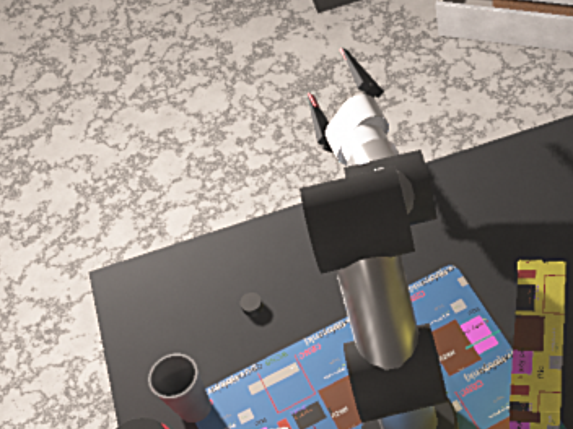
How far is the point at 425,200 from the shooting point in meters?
1.31

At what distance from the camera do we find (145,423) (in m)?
1.26

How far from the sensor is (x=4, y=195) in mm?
2754

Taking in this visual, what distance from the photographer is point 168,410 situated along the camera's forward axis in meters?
1.44

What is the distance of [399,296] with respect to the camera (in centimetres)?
111.9

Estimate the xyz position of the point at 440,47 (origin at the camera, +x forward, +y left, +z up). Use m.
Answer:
(2.756, -0.415, 0.450)

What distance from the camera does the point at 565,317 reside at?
1.39 m

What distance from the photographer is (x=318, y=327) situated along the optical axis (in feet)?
4.81

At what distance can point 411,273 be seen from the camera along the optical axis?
4.875 ft

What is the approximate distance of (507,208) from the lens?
1.52 m
